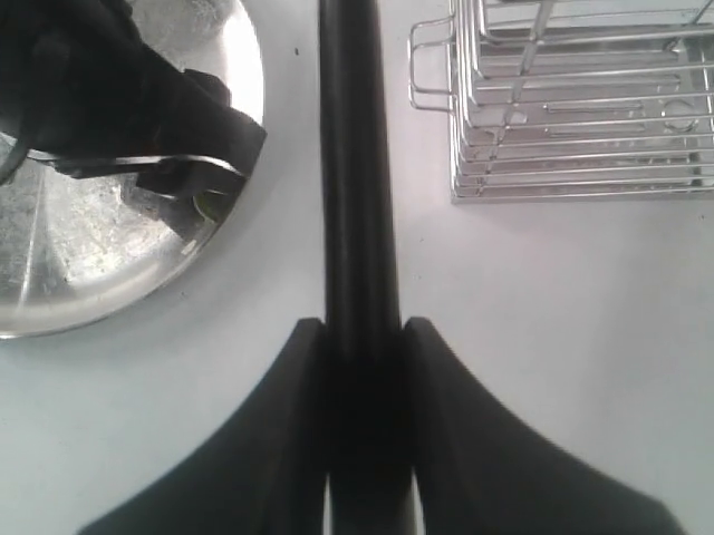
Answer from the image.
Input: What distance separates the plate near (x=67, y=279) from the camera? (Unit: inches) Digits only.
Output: 12.5
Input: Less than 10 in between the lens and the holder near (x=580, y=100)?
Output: No.
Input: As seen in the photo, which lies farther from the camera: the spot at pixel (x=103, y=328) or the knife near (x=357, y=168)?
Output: spot at pixel (x=103, y=328)
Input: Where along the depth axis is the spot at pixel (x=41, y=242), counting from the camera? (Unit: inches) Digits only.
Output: 12.8
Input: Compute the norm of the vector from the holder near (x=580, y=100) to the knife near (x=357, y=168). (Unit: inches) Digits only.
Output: 10.4
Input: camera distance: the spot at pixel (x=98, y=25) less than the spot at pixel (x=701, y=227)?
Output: Yes.
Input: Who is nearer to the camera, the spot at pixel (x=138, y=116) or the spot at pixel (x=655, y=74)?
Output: spot at pixel (x=138, y=116)
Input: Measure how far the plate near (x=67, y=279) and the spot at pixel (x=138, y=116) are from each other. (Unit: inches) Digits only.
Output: 5.4
